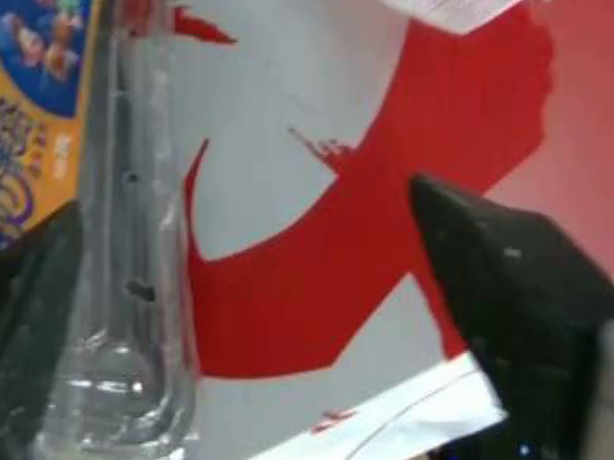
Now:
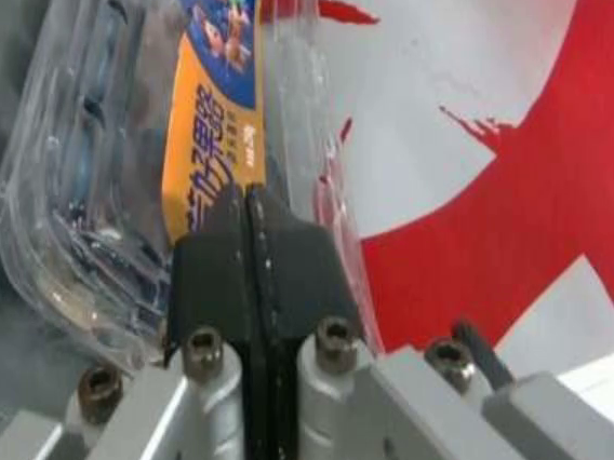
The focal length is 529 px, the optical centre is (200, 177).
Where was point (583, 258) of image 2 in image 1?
[409, 276]
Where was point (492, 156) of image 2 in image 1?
[334, 176]
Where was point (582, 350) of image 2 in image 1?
[407, 364]
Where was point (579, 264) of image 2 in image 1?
[406, 281]
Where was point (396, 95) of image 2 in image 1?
[250, 116]
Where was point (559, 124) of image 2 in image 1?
[391, 147]
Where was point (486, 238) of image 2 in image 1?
[327, 257]
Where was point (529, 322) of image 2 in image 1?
[362, 339]
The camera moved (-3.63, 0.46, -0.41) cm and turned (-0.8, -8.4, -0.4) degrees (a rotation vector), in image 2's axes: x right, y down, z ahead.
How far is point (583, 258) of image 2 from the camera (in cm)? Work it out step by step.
Match in image 1: (409, 276)
Lens distortion: small, but non-square pixels can throw off triangulation
Depth by eye: about 22.0 cm
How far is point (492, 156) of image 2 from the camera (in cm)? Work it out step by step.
Match in image 1: (334, 176)
Lens distortion: small
Without the rotation = (334, 176) rotated by (0.8, 8.4, 0.4) degrees = (420, 170)
Parallax in x = 420 - 492 = -72 px
Pixels from centre = 420 - 200 = 220 px
Depth = (focal length * move right - pixels from centre * move ahead) / parallax = (529 * (-3.63) - 220 * (-0.41)) / (-72) = (-1920.27 - (-90.2)) / (-72) = -1830.07 / (-72) = 25.4 cm
